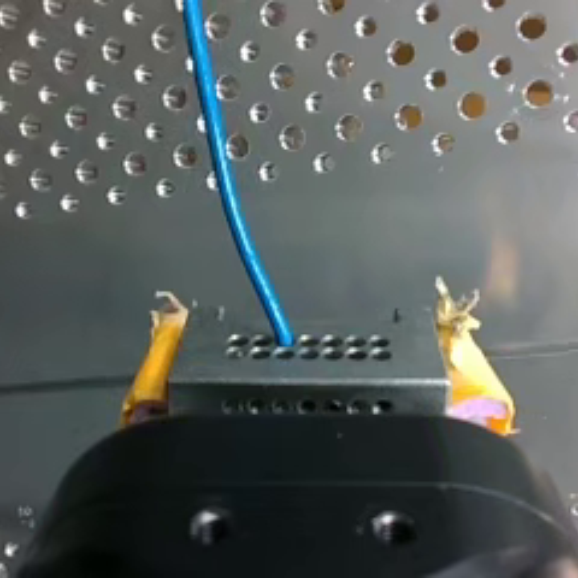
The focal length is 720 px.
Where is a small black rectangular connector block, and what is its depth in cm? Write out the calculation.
Position in the image: (355, 367)
Endpoints: (177, 362), (441, 362)
Size in pixels = 441 − 177 = 264 px
Actual size ≈ 4.1 cm
Distance = focal length × actual size / size in pixels = 720 × 4.1 / 264 = 11.2 cm
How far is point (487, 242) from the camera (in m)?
0.257
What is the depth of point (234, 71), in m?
0.257
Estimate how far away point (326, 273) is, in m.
0.274
